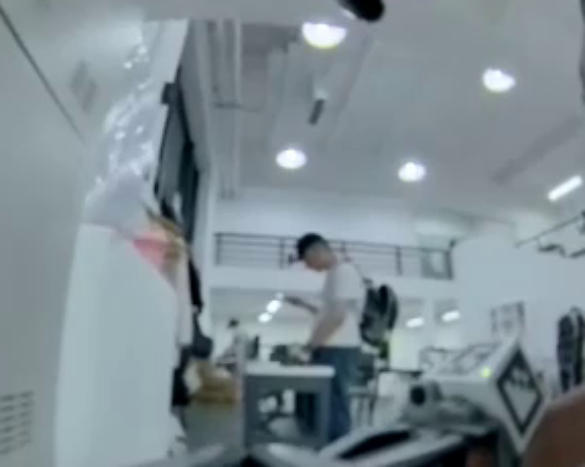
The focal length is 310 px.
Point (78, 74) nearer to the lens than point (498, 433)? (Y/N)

N

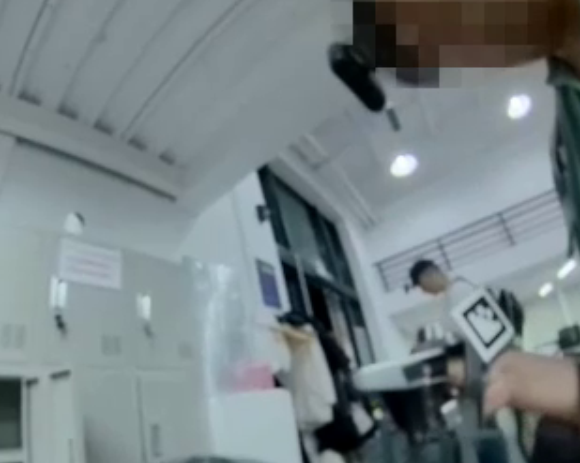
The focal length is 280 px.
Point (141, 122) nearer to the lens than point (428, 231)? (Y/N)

Y

